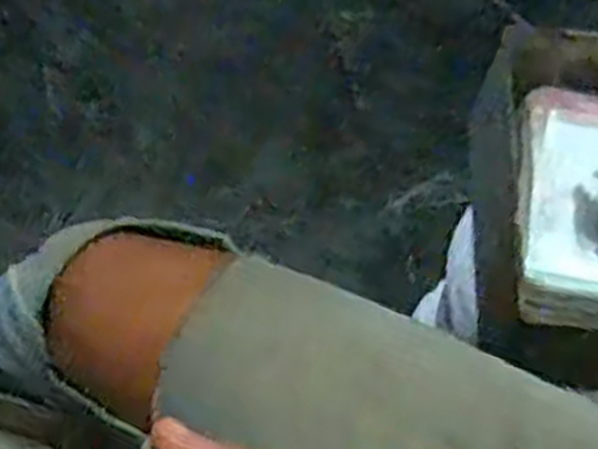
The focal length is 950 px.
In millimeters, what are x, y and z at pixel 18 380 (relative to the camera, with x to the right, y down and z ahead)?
(-230, 128, 757)

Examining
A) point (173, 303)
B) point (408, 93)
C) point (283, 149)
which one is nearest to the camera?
point (173, 303)

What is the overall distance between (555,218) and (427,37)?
210 millimetres

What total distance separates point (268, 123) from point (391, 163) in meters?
0.13

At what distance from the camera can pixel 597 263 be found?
2.308 feet

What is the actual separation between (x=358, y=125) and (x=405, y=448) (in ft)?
1.70

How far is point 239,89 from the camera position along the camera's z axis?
3.281 ft

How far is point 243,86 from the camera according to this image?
0.99m

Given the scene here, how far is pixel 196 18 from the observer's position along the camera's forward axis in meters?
0.94

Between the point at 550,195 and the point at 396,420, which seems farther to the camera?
the point at 550,195

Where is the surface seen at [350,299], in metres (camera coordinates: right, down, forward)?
(0.030, 0.046, 0.577)

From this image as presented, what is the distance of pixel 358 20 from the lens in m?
0.86

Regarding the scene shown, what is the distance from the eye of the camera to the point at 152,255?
58.7 cm

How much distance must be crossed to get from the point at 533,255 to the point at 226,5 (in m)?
0.39

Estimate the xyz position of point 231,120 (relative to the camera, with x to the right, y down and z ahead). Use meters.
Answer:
(-0.073, -0.109, 1.021)

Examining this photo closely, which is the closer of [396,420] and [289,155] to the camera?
[396,420]

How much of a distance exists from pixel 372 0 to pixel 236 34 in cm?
16.1

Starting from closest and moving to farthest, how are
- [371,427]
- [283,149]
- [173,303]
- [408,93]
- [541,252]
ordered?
[371,427] → [173,303] → [541,252] → [408,93] → [283,149]

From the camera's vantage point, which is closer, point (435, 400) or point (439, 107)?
point (435, 400)

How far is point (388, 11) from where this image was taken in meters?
0.84

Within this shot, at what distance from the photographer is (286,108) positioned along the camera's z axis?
0.99 meters

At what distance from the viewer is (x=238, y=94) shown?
1.00 meters

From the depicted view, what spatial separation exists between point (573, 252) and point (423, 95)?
261 mm
